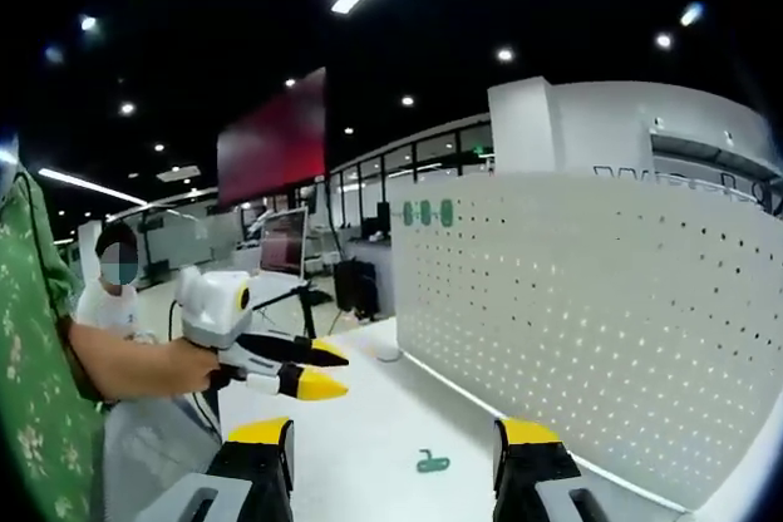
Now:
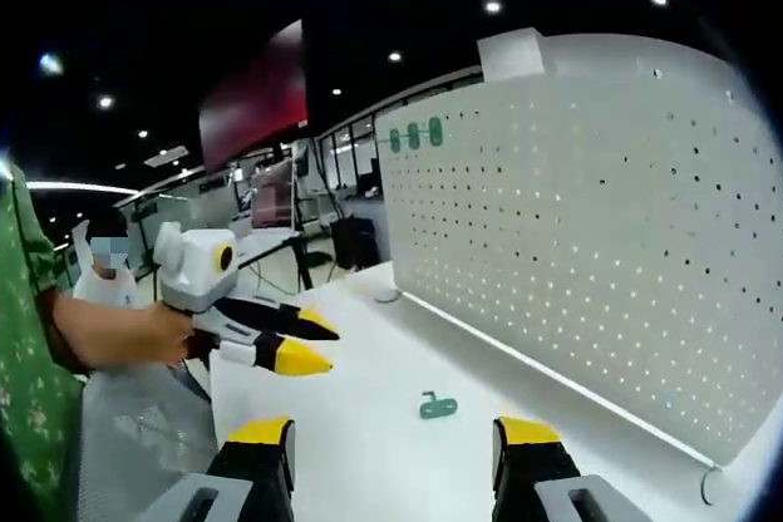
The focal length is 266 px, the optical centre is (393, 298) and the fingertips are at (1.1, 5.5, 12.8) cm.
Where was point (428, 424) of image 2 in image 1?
[424, 478]
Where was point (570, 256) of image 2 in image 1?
[560, 322]
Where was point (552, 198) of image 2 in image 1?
[548, 269]
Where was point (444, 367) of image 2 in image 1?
[440, 427]
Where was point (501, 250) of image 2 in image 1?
[497, 317]
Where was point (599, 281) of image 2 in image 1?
[585, 344]
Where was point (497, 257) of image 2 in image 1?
[493, 324]
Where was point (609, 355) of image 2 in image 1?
[592, 409]
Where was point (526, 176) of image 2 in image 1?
[525, 254]
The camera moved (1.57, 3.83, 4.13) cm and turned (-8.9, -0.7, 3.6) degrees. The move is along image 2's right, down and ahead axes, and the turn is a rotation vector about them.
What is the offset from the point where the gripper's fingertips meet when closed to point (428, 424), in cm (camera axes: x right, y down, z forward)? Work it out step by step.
Same point in image 1: (424, 478)
Lens distortion: too large to triangulate
Depth by eye ≈ 27.9 cm
Right of the camera ≈ 4.1 cm
Down from the camera ≈ 14.5 cm
Offset = (right, down, depth) − fingertips = (4.1, 14.5, 27.9) − (1.1, 5.5, 12.8) = (3.0, 9.0, 15.1) cm
Is that point where the fingertips would close? no
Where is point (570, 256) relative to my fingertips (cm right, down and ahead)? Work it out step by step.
Same point in image 1: (560, 322)
Lens distortion: too large to triangulate
Depth by eye ≈ 23.9 cm
Right of the camera ≈ 19.2 cm
Down from the camera ≈ -4.6 cm
Offset = (right, down, depth) − fingertips = (19.2, -4.6, 23.9) − (1.1, 5.5, 12.8) = (18.1, -10.1, 11.1) cm
Is that point where the fingertips would close? no
